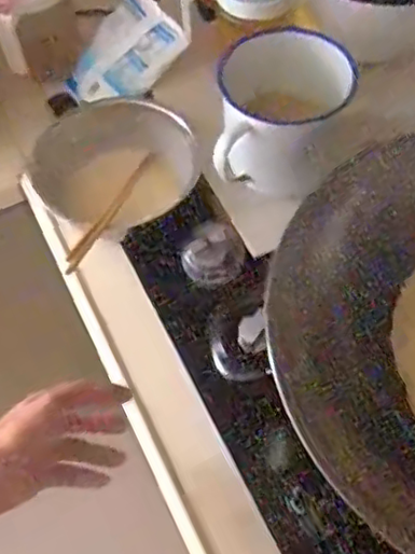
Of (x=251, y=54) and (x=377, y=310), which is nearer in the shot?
(x=377, y=310)

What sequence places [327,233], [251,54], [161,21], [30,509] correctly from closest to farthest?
[327,233]
[251,54]
[161,21]
[30,509]

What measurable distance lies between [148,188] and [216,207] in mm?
128

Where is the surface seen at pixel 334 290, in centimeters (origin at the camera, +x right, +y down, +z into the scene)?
(10.8, 1.1, 56.4)

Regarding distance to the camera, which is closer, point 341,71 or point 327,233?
point 327,233

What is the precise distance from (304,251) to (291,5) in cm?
29.4

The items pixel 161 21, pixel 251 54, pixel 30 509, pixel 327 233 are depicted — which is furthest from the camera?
pixel 30 509

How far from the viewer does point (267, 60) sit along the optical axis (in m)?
0.64

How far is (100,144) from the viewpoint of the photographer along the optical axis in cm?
74.6

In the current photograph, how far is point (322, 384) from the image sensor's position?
0.57m

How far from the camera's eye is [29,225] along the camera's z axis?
2.606 ft

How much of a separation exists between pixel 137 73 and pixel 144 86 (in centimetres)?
1.7

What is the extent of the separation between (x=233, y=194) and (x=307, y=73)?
0.497 ft

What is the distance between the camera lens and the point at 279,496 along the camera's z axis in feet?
1.89

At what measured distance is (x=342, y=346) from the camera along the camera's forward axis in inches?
22.45

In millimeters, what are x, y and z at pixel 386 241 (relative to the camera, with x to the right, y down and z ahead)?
(150, -29, 554)

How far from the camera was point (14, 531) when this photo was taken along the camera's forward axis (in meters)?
1.30

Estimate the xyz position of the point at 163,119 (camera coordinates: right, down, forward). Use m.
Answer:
(-0.047, -0.170, 0.719)

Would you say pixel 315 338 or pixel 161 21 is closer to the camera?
pixel 315 338

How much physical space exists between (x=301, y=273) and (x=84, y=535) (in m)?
0.97

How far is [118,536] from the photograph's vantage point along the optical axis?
132.8 centimetres

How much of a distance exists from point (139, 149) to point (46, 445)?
1.215 ft

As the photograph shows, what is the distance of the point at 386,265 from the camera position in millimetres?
560
